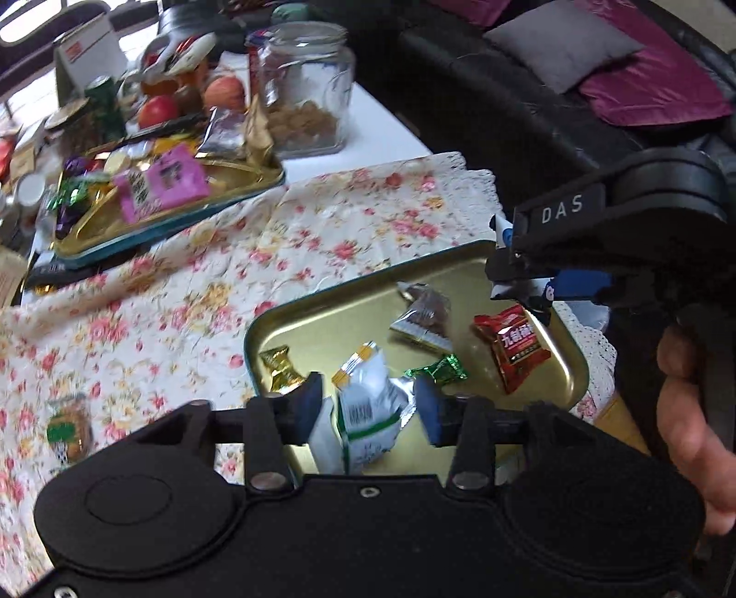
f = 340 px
Compute the depth of pixel (517, 243) in camera coordinates. Measure in cm. Number only. -> 11.3
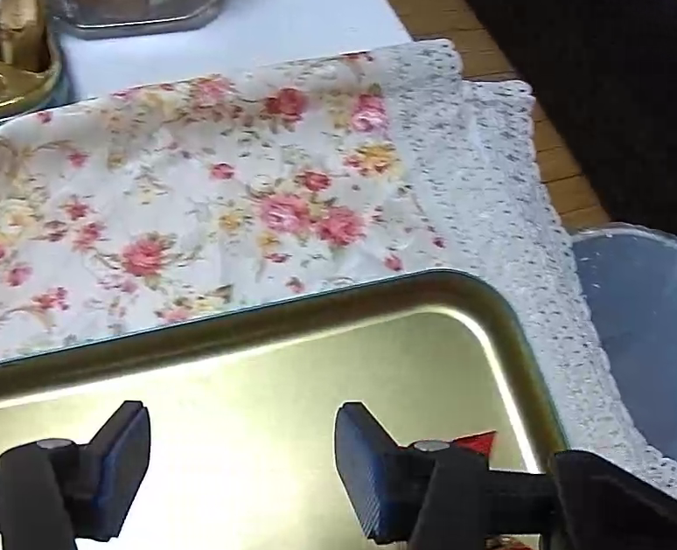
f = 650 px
Compute the depth of pixel (456, 464) in camera coordinates. Measure in cm. Number only. -> 9.1
